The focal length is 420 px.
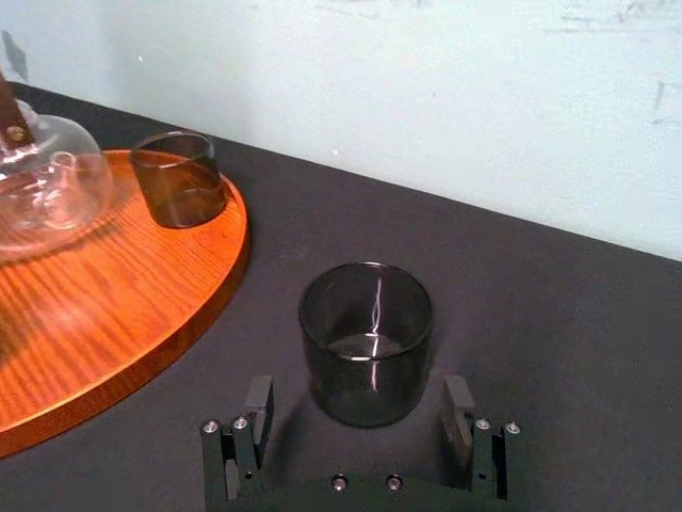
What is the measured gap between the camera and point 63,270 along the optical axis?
1.054ft

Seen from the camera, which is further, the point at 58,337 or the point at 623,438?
the point at 58,337

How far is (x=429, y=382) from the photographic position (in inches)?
9.51

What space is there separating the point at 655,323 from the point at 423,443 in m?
0.182

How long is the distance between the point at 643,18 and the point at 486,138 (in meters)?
0.127

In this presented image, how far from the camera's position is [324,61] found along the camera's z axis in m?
0.405

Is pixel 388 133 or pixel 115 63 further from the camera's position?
pixel 115 63

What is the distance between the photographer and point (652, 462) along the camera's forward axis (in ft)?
0.664

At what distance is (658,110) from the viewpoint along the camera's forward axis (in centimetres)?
29.1

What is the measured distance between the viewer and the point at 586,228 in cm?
35.8

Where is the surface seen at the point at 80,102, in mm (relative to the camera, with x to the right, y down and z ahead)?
(-415, -252, 656)

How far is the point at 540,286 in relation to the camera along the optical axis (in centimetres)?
30.2

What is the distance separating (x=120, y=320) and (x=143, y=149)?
6.00 inches

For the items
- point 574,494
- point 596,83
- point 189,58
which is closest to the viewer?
point 574,494

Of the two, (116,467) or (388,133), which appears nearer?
(116,467)

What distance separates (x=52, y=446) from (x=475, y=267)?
0.946 ft

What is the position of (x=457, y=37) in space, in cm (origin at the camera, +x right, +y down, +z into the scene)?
(9.1, -18.0, 33.3)

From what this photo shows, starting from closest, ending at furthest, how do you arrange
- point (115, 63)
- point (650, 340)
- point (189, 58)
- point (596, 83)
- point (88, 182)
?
point (650, 340)
point (596, 83)
point (88, 182)
point (189, 58)
point (115, 63)

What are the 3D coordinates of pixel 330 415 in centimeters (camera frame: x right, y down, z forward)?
(-0.7, 8.2, 22.4)

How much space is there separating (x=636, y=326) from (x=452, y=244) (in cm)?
13.8

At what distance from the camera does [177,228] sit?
0.358 metres

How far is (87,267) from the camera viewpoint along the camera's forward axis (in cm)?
32.4
